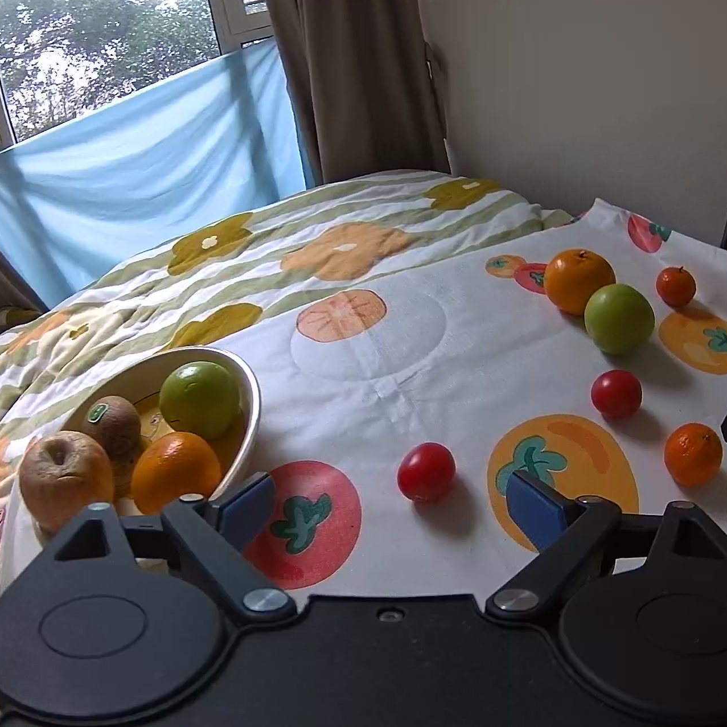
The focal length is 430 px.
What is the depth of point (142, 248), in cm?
135.6
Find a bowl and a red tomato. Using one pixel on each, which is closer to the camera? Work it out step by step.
Bowl: pixel (247, 409), depth ≈ 26.8 cm
Red tomato: pixel (425, 472), depth ≈ 21.8 cm
Comparison: 21.8 < 26.8
Closer to the camera: red tomato
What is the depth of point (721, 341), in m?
0.278
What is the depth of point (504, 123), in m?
1.092
